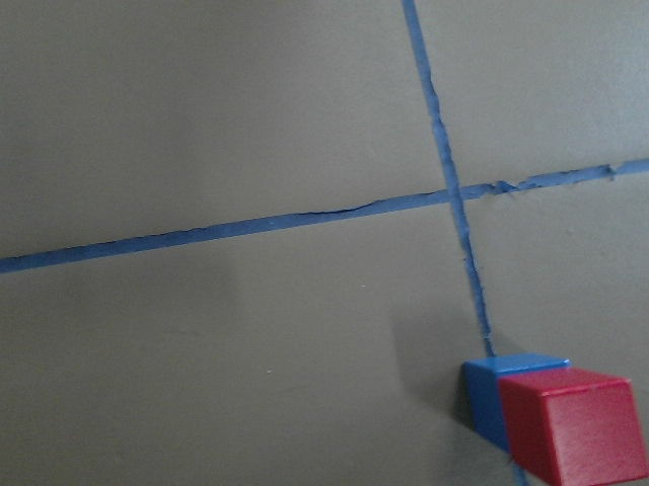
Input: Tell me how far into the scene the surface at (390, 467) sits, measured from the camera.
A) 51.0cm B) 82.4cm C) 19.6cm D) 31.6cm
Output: D
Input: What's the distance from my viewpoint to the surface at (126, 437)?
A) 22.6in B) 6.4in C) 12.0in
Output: C
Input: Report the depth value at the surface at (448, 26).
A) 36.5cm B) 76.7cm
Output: A
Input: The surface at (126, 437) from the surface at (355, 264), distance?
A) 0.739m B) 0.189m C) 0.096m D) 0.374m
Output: B
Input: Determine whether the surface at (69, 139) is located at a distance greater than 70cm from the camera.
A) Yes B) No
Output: B
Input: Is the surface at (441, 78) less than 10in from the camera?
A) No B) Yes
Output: A
